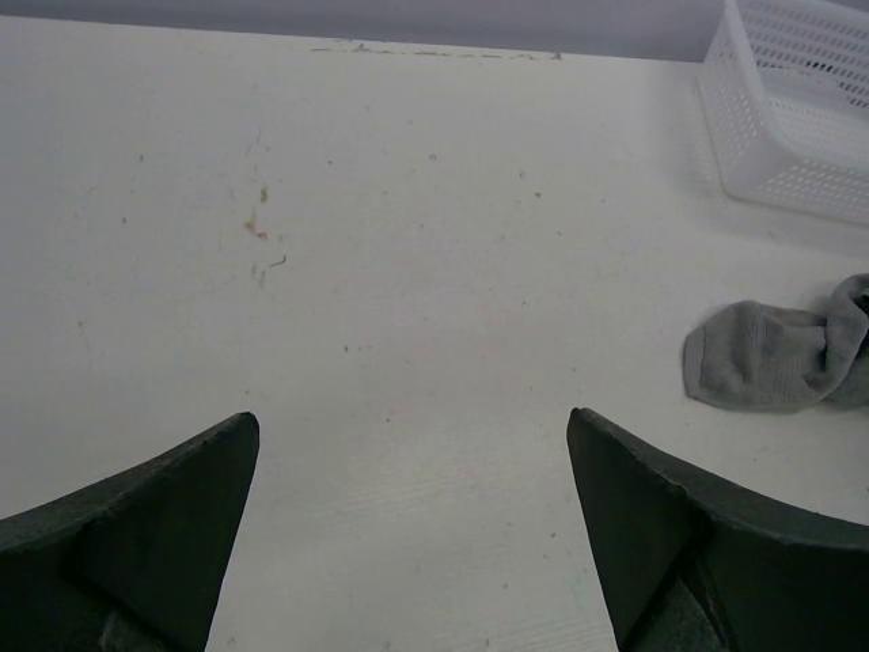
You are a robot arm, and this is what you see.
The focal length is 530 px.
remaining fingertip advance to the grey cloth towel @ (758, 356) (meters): 0.203
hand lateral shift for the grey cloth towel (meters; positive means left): -0.282
